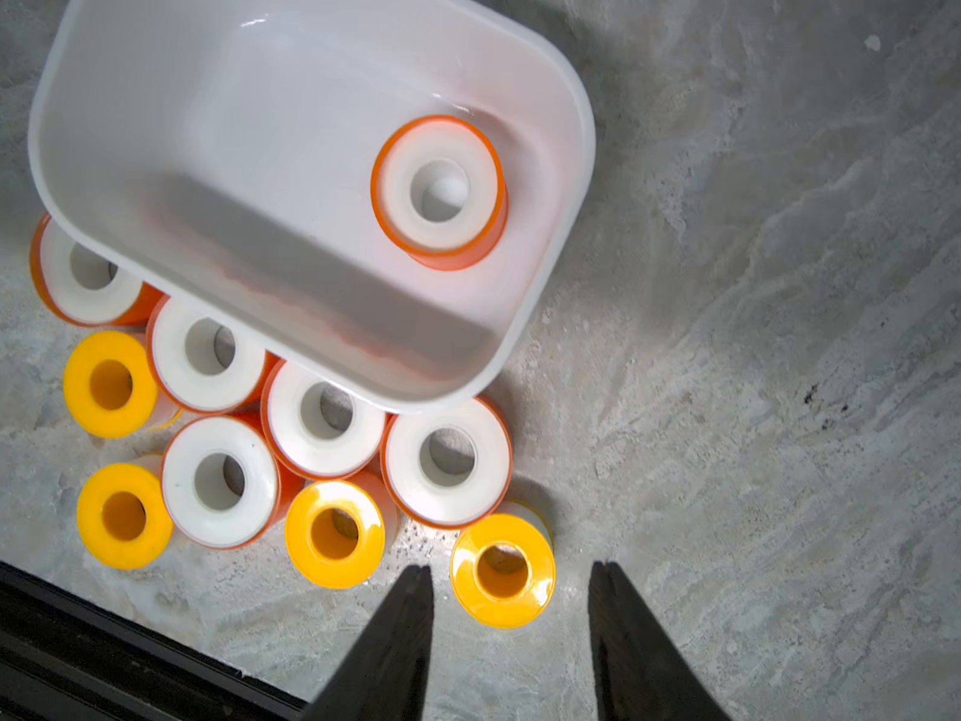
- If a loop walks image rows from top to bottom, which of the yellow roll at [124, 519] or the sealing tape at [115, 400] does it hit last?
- the yellow roll
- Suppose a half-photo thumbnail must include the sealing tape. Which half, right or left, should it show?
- left
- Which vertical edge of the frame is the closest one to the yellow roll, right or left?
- left
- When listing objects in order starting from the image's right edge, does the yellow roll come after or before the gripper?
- after
